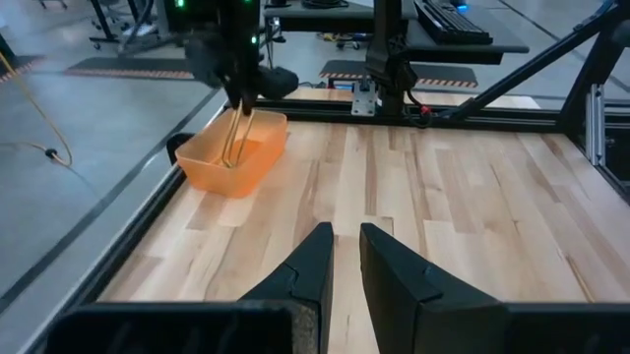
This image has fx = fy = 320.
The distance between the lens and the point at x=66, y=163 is 2.1m.
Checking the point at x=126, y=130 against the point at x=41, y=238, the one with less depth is the point at x=41, y=238.
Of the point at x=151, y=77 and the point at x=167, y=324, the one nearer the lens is the point at x=167, y=324.
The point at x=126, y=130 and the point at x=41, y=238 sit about 1.1m from each other.
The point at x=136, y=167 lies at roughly 2.0m from the camera.
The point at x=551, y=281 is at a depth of 0.4m.
